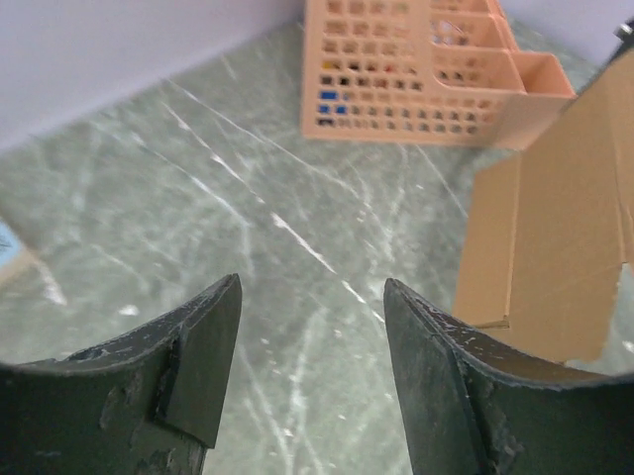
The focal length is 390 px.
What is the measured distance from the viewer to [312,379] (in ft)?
1.17

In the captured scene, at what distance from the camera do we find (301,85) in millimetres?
557

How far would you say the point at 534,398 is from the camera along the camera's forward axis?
0.172 ft

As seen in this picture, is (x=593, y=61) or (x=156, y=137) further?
(x=593, y=61)

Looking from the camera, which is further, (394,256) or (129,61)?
(129,61)

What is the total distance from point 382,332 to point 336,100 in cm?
26.9

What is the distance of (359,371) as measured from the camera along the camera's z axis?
1.188 feet

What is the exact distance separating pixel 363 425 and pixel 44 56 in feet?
1.73

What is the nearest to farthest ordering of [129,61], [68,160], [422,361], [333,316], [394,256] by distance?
[422,361] < [333,316] < [394,256] < [68,160] < [129,61]

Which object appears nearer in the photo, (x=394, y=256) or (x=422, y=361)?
(x=422, y=361)

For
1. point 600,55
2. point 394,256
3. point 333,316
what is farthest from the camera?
point 600,55

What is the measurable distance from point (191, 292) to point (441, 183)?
321mm

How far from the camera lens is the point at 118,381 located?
0.210ft

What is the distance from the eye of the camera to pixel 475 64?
19.85 inches

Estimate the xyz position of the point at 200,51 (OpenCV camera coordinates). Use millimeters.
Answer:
(-172, -280, 572)

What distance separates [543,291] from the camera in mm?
274

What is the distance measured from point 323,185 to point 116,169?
0.814 feet

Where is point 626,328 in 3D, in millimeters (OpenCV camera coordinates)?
(325, 92, 401)

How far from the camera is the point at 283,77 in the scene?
0.56 meters

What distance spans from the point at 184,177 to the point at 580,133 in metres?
0.40

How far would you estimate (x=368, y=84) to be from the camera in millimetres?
444

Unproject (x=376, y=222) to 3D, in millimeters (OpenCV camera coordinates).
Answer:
(70, -21, 447)
